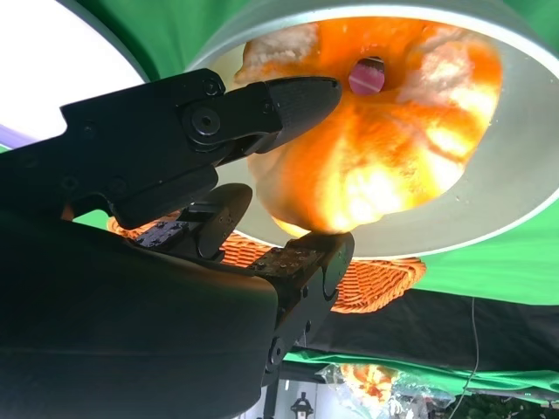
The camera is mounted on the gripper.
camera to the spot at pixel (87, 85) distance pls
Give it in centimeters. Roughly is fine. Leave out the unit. 25
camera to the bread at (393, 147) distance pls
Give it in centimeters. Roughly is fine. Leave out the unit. 12
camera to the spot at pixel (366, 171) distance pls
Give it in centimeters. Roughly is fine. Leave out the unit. 12
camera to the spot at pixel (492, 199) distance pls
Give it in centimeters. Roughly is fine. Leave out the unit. 21
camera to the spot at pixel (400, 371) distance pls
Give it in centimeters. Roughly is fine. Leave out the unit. 83
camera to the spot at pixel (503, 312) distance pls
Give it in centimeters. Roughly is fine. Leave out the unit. 83
